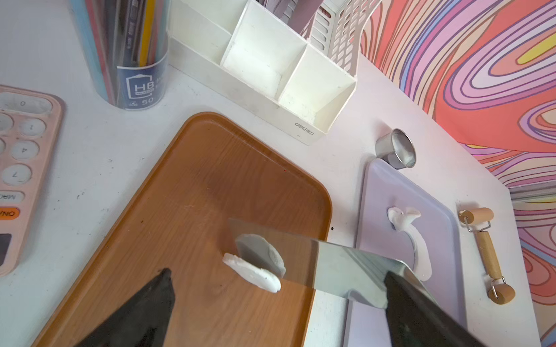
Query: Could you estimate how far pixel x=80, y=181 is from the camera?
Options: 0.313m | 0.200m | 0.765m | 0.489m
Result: 0.200m
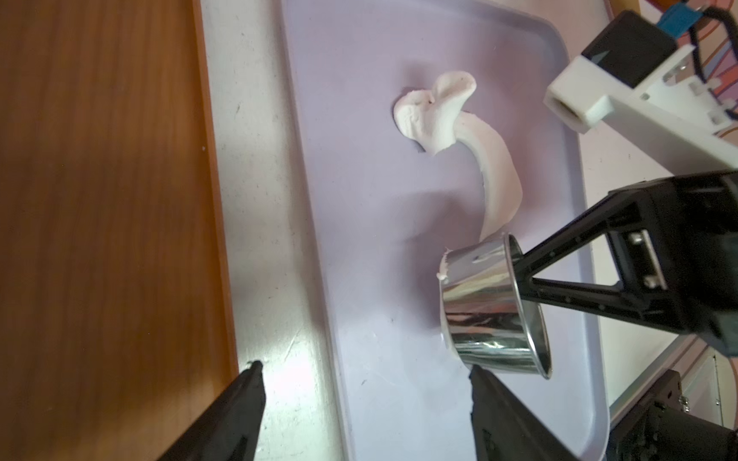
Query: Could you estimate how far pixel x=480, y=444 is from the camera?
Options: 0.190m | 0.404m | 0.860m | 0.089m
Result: 0.089m
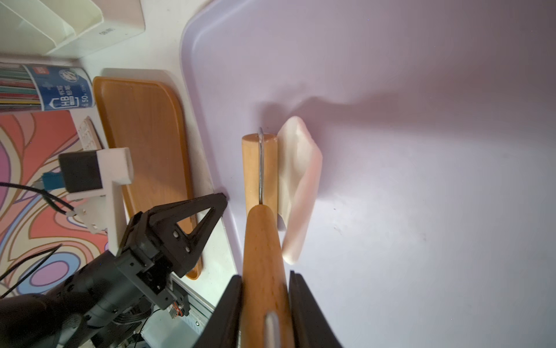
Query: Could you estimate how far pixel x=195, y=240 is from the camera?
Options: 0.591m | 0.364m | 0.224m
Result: 0.224m
